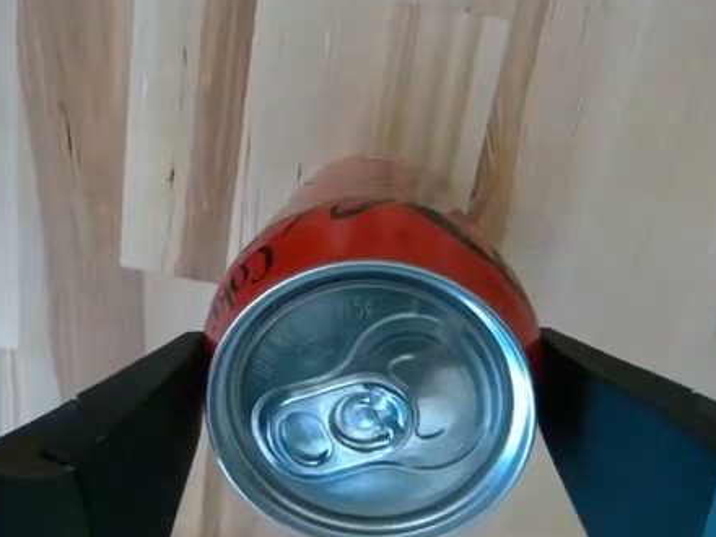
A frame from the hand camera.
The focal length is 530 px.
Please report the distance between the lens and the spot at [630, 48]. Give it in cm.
I'd say 18.2 cm.

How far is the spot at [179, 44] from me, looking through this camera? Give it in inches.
Approximately 7.2 in.

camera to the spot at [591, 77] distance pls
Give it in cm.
Roughly 18.5 cm.

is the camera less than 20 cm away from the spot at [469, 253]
Yes

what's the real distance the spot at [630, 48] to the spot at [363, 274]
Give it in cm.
About 15.4 cm, straight-line.

